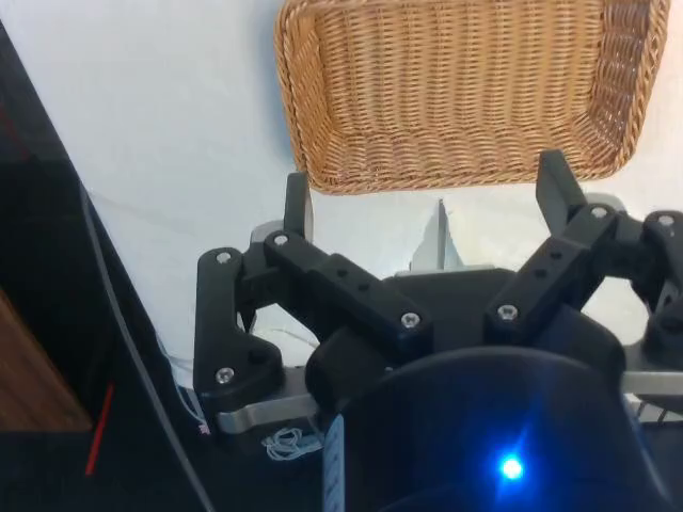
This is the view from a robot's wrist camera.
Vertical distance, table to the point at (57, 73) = 0.0 cm
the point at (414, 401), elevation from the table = 46.2 cm
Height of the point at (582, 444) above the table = 47.2 cm
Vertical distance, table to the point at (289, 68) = 6.3 cm
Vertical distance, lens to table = 52.4 cm
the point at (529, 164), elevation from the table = 4.3 cm
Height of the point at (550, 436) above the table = 47.1 cm
